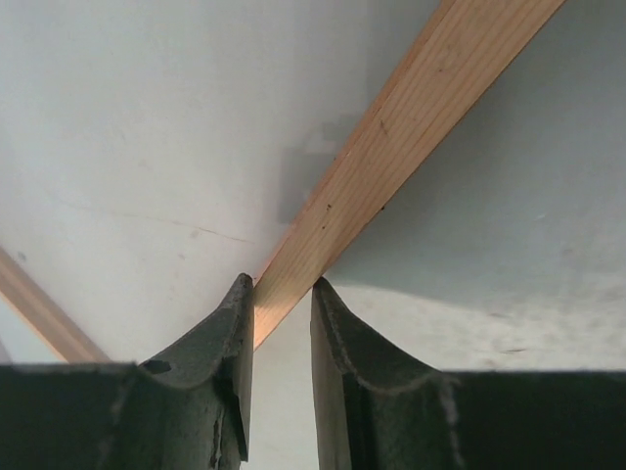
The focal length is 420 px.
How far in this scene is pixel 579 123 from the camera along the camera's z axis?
0.307ft

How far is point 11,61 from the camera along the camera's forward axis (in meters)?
0.19

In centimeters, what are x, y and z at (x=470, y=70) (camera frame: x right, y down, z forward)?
(3.2, -3.3, 8.6)

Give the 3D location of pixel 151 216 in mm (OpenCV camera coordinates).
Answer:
(-74, -8, 189)

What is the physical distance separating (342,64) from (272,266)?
0.219 ft

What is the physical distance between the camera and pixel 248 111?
0.14 metres

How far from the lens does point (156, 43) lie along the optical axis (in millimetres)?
140

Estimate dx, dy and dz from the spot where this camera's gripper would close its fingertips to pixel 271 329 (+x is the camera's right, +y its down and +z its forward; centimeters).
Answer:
(-0.6, 2.0, 1.3)

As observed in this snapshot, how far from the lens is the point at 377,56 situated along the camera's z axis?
0.11 meters

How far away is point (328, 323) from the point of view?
0.334ft

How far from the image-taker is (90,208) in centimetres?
21.4

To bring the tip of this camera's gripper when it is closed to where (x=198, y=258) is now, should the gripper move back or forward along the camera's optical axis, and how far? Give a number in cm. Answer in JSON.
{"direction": "forward", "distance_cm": 3.8}

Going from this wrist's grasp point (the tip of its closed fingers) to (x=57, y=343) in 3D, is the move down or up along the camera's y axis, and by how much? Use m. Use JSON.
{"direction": "down", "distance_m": 0.067}

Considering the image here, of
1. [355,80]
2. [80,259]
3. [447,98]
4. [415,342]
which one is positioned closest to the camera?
[447,98]

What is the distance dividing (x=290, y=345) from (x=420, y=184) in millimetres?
97

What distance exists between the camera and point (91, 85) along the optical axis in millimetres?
168

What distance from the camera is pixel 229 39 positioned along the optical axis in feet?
0.41

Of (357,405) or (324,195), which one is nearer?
(357,405)

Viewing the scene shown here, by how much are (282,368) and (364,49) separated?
0.463 ft

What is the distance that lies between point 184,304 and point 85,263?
83 mm

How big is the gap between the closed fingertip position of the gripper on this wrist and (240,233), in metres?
0.03

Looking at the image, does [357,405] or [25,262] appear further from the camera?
[25,262]

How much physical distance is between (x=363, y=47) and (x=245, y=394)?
9.3 centimetres

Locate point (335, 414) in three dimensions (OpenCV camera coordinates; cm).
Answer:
(0.5, 3.8, 8.9)

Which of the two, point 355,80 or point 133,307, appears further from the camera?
point 133,307

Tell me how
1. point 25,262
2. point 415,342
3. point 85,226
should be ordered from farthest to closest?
point 25,262 → point 85,226 → point 415,342
